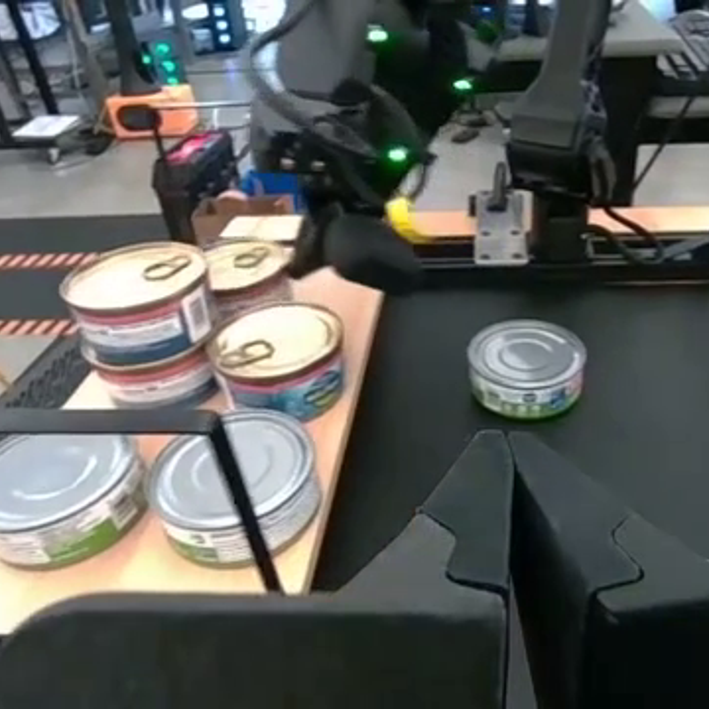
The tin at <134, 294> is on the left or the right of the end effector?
Hmm, left.
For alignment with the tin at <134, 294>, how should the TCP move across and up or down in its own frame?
Shift 7.7 in left and 1.4 in down.
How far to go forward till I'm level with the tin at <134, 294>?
Something like 10.7 in.
